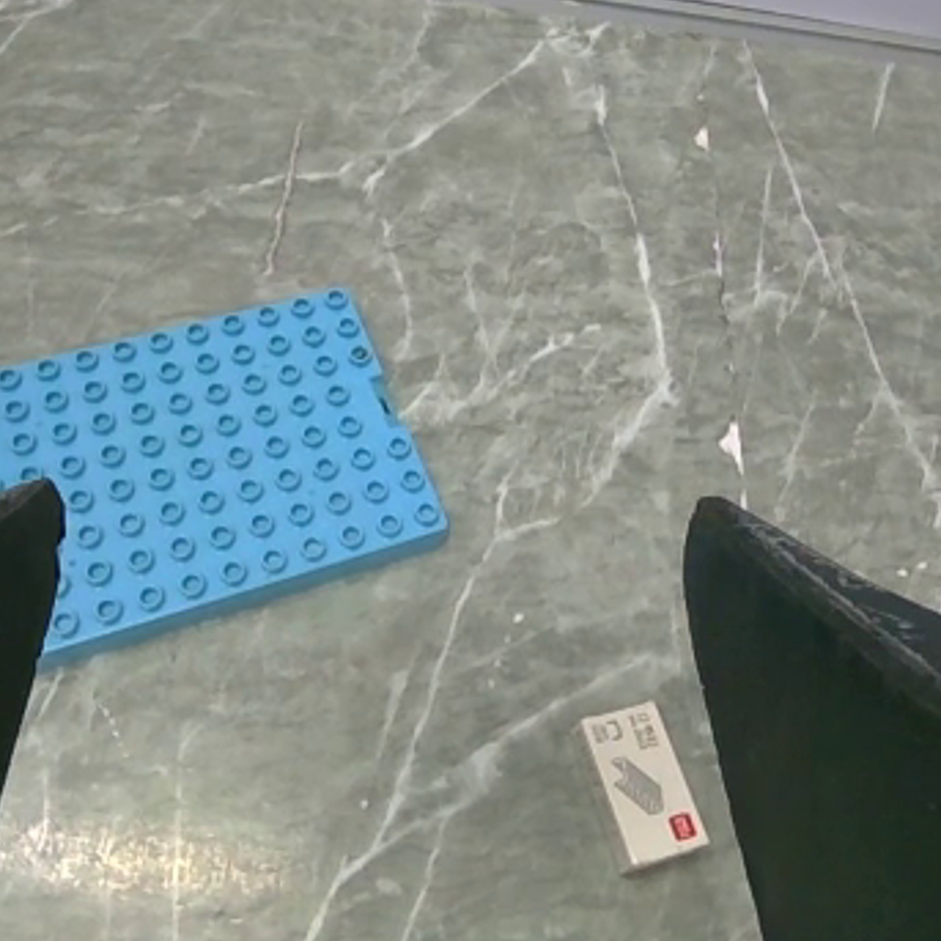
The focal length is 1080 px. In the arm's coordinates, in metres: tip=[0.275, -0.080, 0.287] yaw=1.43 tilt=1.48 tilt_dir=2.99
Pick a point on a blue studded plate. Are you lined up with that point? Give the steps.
Blue studded plate: pixel (231, 462)
Spot straight below the gripper: (286, 878)
Error right in the picture ~ -0.035 m
Error up in the picture ~ 0.152 m
Picture right, in the arm's axes = (cos(yaw), sin(yaw)) = (cos(1.43), sin(1.43)) = (0.140, 0.990)
Picture up, in the arm's axes = (-sin(yaw), cos(yaw)) = (-0.990, 0.140)
Move = error right * picture right + error up * picture up = -0.035 * (0.140, 0.990) + 0.152 * (-0.990, 0.140) = (-0.155, -0.013) m
Target = tip + move = (0.275, -0.080) + (-0.155, -0.013) = (0.120, -0.093) m
Length of the move = sqrt((-0.155)**2 + (-0.013)**2) = 0.156 m
Lined up (within 0.02 m)? 0.156 >= 0.02, so no
